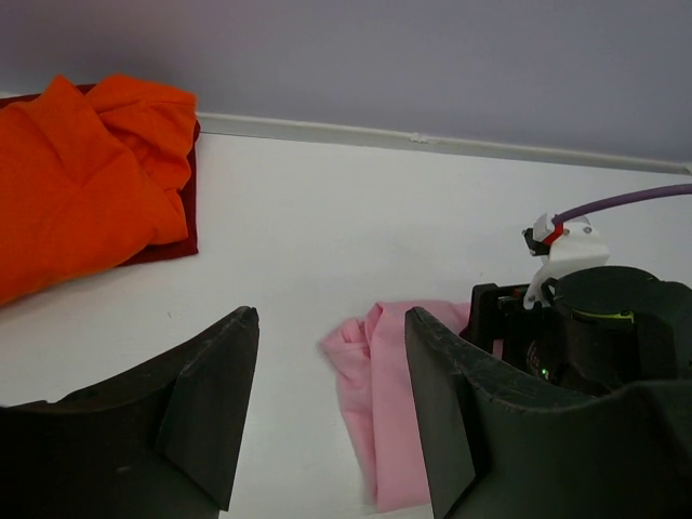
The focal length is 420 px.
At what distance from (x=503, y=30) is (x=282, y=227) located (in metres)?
0.337

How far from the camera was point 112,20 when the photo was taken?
431 mm

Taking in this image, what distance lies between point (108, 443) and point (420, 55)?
53.3 cm

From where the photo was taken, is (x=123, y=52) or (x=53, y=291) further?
(x=123, y=52)

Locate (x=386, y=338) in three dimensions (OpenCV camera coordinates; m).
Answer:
(0.038, 0.074, 0.428)

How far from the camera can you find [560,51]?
0.507m

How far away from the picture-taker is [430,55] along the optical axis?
500 mm

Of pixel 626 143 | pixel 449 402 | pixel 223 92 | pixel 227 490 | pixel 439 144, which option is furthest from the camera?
pixel 626 143

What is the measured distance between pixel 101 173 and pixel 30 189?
61 millimetres

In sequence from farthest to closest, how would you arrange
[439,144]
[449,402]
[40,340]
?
[439,144] → [40,340] → [449,402]

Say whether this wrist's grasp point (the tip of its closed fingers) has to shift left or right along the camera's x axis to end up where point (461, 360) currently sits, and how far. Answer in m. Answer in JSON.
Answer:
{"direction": "right", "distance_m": 0.030}

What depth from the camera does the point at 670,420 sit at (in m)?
0.033

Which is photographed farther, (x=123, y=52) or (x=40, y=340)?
(x=123, y=52)

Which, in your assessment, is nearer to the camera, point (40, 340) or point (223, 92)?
point (40, 340)

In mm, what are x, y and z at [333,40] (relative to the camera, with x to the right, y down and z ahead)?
(-17, -253, 472)

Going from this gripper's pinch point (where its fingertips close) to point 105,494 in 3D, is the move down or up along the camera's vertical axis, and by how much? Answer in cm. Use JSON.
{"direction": "down", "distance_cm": 1.7}

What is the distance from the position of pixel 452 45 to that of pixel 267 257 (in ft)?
1.071

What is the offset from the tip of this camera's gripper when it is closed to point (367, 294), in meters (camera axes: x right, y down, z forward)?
(0.026, 0.017, 0.334)

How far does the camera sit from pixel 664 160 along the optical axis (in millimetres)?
726

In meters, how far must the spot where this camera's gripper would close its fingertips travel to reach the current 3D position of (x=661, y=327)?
0.187

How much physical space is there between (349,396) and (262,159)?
0.307 meters

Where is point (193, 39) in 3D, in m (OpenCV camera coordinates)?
(-0.170, -0.247, 0.457)

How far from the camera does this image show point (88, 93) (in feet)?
1.453

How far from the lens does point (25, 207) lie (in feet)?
1.261

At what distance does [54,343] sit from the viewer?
390mm

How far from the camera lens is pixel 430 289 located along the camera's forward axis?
0.505 metres

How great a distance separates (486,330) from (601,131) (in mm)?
474
